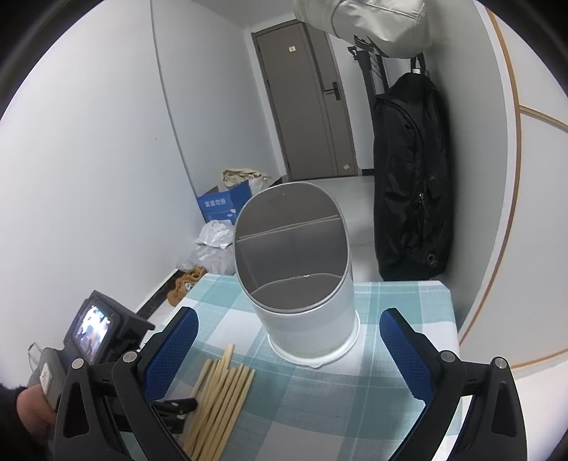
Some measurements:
Prompt: Give the depth of the spot at pixel (365, 227) relative to the camera. Reply in plain English.
Response: The distance between the lens and the spot at pixel (365, 227) is 50.7 inches.

Prompt: Answer this for the image: the spot at pixel (181, 101) closer to the camera than the spot at pixel (386, 197)? (Y/N)
Response: N.

Prompt: What is the depth value of the spot at pixel (150, 293)? Reply in plain English.
Response: Looking through the camera, the spot at pixel (150, 293) is about 39.6 inches away.

